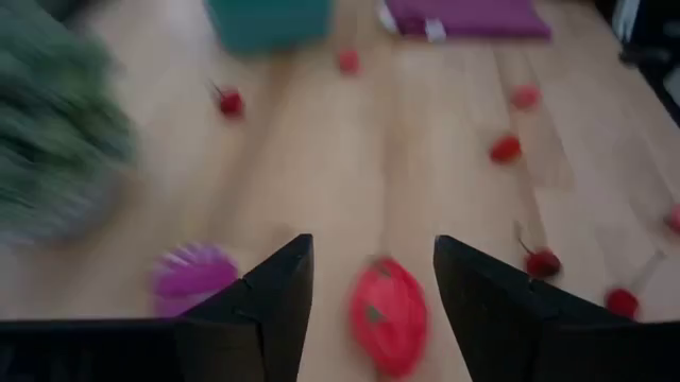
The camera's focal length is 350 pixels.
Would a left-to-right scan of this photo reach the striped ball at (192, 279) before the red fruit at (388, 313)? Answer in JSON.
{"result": "yes"}
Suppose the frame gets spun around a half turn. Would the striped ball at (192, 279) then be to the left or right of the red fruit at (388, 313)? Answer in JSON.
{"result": "right"}
